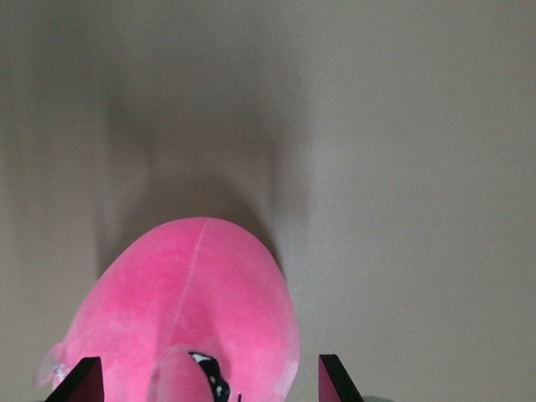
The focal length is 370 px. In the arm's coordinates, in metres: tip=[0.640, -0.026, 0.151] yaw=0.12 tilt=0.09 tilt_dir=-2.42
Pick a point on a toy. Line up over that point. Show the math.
Toy: at (196, 303)
Going straight down, the gripper lands at: (216, 338)
Gap right in the image: about -0.011 m
Gap up in the image: about 0.014 m
Image right, in the arm's axes = (cos(yaw), sin(yaw)) = (cos(0.12), sin(0.12)) = (0.993, 0.120)
Image up, in the arm's axes = (-sin(yaw), cos(yaw)) = (-0.120, 0.993)
Move = gap right * image right + gap up * image up = -0.011 * (0.993, 0.120) + 0.014 * (-0.120, 0.993) = (-0.013, 0.013) m
New position = tip + move = (0.640, -0.026) + (-0.013, 0.013) = (0.627, -0.013) m
Length of the move = sqrt((-0.013)^2 + 0.013^2) = 0.018 m
Lined up already (within 0.02 m)? 0.018 < 0.02, so yes
